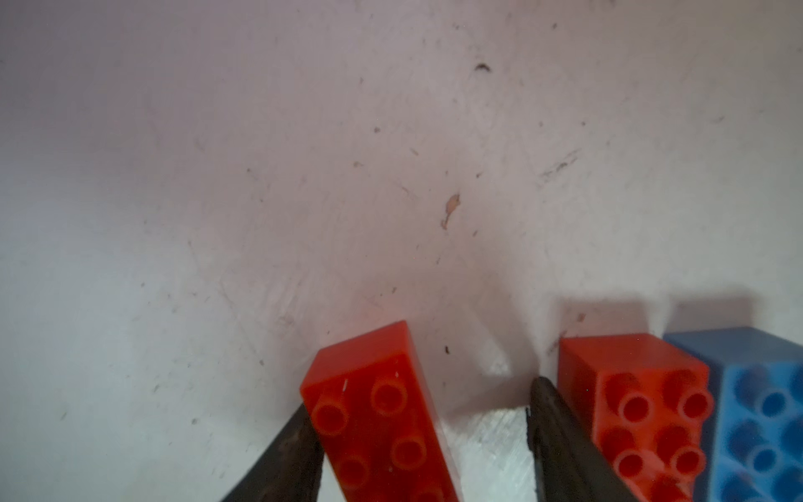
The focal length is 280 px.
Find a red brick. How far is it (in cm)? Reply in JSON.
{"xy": [377, 426], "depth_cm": 7.4}
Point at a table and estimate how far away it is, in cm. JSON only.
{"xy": [260, 174], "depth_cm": 8.5}
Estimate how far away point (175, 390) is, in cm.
9.6
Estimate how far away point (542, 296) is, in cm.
9.4
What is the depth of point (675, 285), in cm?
9.4
